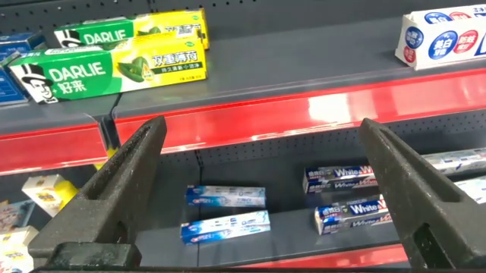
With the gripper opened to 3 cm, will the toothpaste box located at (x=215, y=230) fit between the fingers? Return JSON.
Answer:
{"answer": false}
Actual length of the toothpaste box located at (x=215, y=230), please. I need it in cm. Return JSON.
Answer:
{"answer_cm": 21.1}
